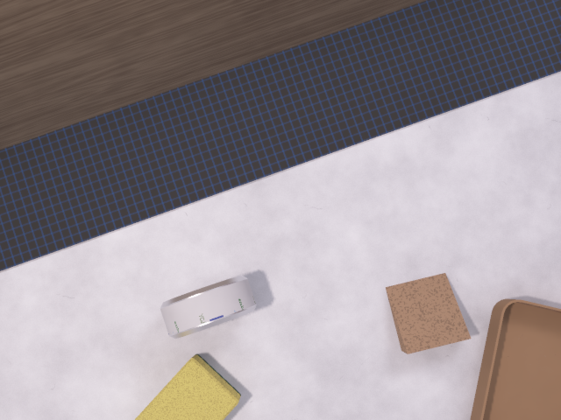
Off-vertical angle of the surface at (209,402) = 90 degrees
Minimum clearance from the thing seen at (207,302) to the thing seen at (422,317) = 13.3 cm
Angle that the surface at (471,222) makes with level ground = 0 degrees
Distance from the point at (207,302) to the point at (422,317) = 21.1 cm
